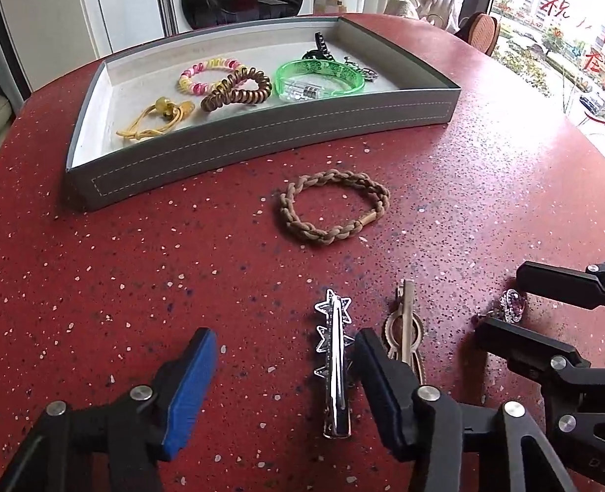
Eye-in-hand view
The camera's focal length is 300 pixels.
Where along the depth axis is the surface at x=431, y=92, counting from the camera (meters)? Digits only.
0.193
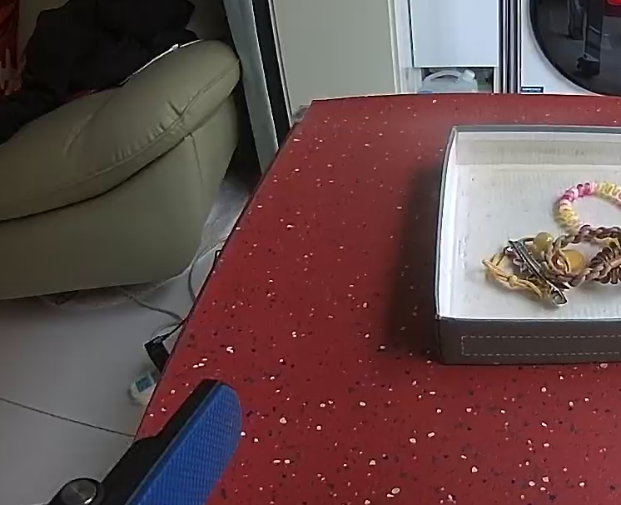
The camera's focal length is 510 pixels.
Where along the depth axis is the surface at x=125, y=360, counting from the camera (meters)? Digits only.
1.106
